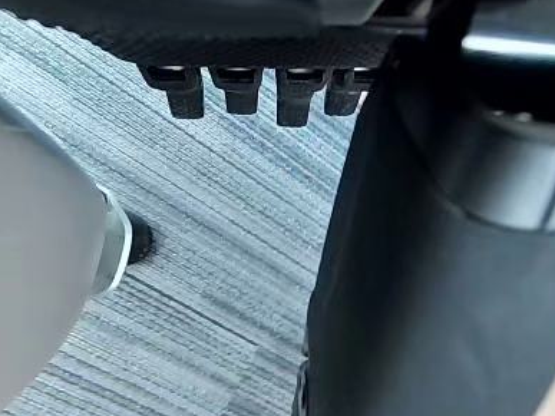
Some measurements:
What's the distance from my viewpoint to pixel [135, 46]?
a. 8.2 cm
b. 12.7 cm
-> a
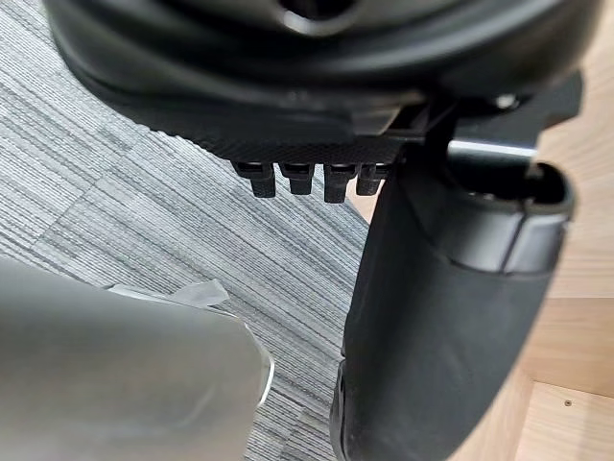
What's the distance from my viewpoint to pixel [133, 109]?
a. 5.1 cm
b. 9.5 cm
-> a
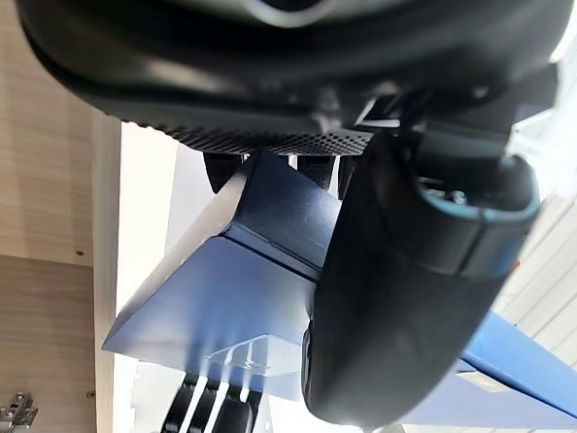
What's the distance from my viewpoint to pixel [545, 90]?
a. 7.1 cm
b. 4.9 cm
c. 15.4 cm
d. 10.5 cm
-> b
